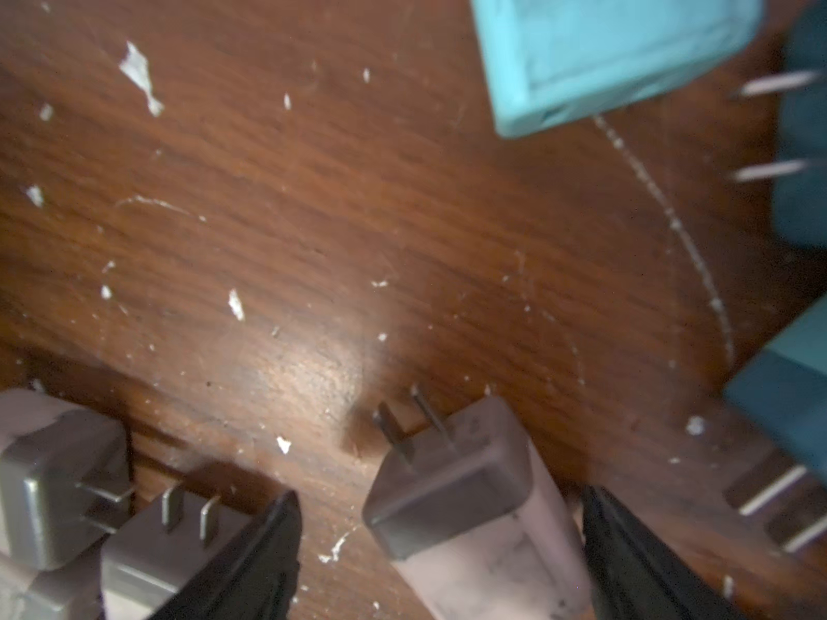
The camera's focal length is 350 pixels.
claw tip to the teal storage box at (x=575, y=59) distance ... 10 cm
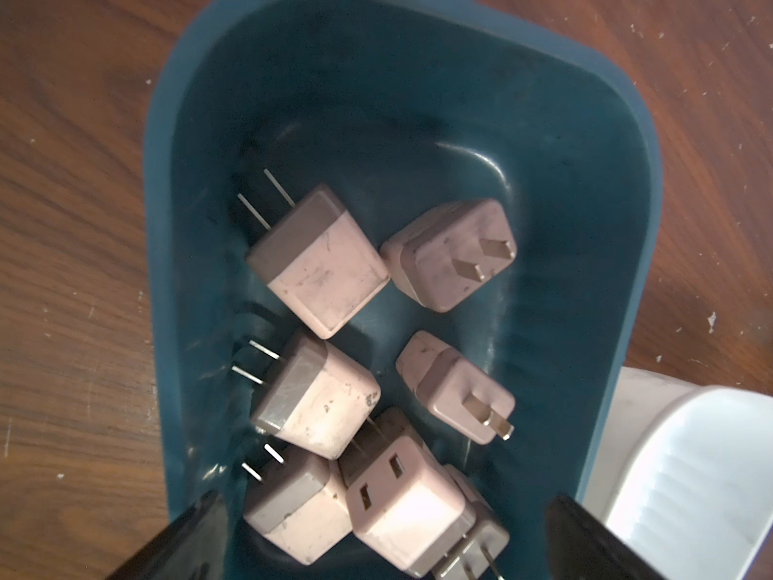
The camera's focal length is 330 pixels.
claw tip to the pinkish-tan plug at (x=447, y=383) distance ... 5 cm
